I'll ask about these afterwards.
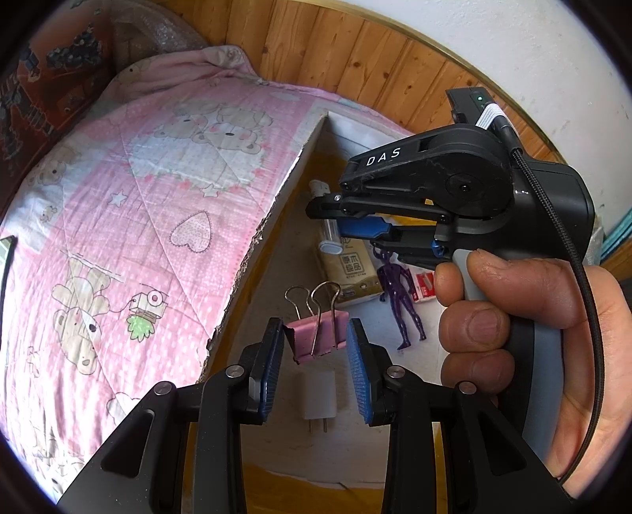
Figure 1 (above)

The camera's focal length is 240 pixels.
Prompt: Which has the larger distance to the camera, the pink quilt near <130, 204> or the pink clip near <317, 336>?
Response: the pink quilt

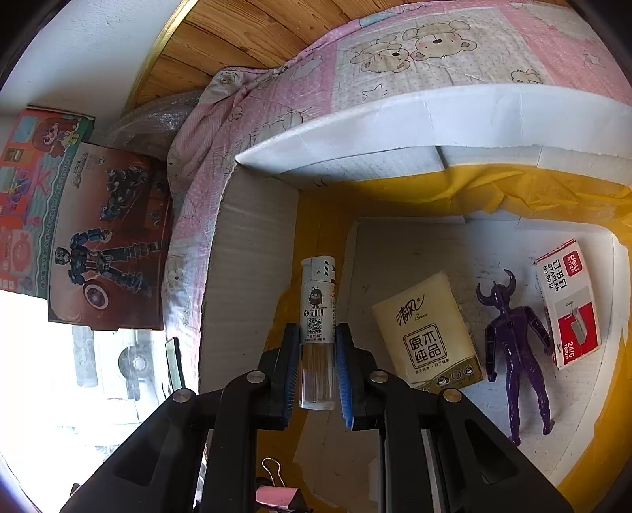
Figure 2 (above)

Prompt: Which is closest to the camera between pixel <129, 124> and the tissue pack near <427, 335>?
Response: the tissue pack near <427, 335>

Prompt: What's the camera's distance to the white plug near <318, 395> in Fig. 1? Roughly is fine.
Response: 18 cm

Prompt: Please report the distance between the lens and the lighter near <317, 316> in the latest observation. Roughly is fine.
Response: 12 cm

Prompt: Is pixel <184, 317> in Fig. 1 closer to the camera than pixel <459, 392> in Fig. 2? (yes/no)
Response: no

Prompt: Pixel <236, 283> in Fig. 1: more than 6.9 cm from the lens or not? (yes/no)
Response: yes

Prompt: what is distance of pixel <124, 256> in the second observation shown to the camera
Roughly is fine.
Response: 45 cm

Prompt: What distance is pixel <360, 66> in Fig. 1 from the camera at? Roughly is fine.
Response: 38 cm

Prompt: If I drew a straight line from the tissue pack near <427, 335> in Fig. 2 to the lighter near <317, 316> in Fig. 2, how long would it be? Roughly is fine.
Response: 7 cm

